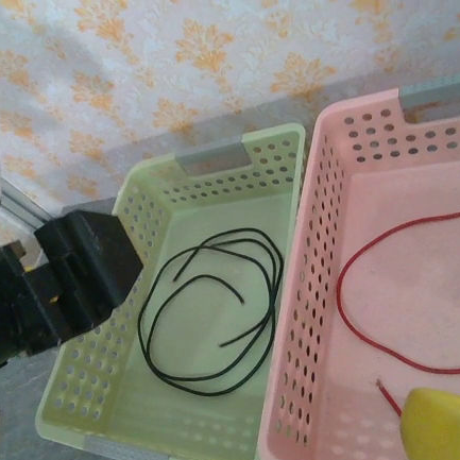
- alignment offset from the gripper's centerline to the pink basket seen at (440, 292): right 182 millimeters, down 91 millimeters
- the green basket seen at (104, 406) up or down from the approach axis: down
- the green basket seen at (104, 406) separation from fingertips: 345 millimeters
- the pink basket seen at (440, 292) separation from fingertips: 284 millimeters
